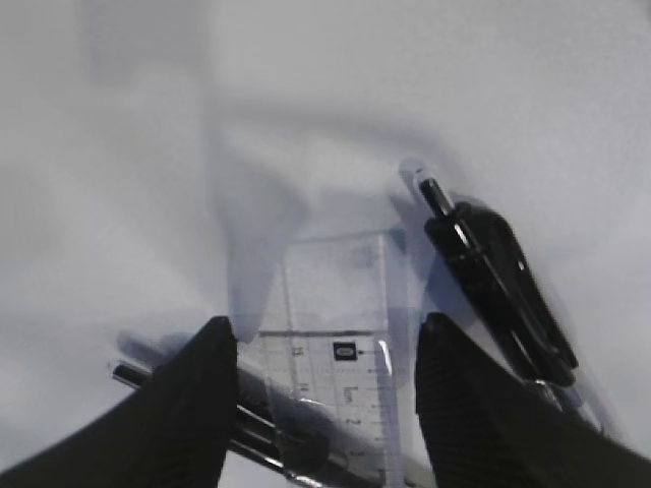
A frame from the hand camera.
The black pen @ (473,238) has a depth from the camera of 10.5 centimetres.
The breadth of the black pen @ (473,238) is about 1.4 centimetres.
